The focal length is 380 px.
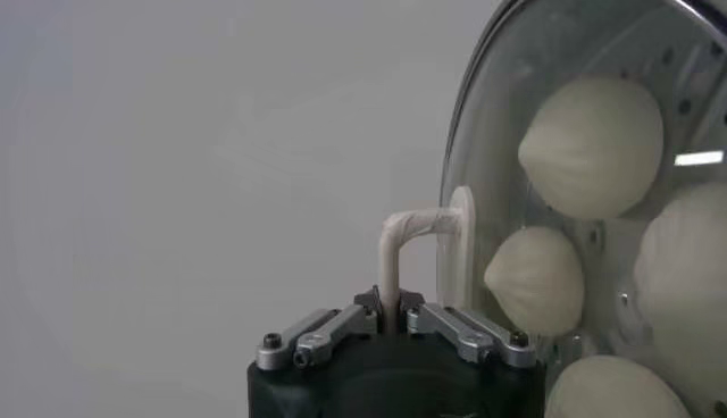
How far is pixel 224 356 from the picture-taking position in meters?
0.450

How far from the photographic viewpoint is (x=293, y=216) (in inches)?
18.80

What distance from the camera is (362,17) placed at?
0.510m

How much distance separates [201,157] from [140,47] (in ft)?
0.514

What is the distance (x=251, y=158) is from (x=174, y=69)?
0.146m

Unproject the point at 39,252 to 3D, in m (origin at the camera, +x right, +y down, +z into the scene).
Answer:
(-0.368, 0.042, 0.421)

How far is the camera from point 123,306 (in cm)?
43.3

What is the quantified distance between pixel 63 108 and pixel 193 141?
149 millimetres

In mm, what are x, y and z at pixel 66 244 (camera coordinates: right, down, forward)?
(-342, 34, 426)

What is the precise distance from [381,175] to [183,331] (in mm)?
309

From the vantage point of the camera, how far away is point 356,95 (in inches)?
19.70

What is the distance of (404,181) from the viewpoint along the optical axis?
19.59 inches

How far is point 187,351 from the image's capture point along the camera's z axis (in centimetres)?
44.3

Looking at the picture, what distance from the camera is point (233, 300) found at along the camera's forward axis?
0.456m
